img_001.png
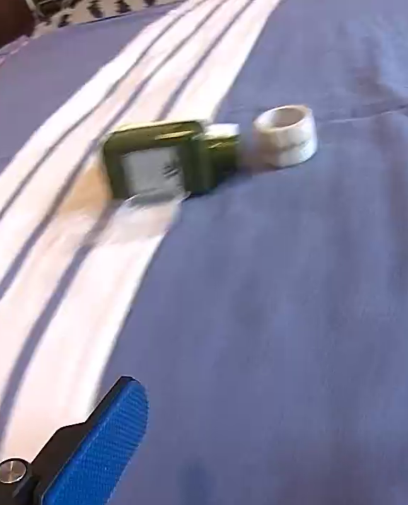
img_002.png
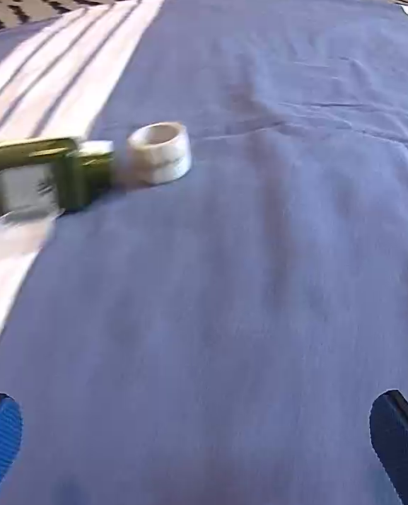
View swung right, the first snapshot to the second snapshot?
Yes.

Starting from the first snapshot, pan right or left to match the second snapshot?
Right.

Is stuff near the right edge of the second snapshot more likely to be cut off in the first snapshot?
Yes.

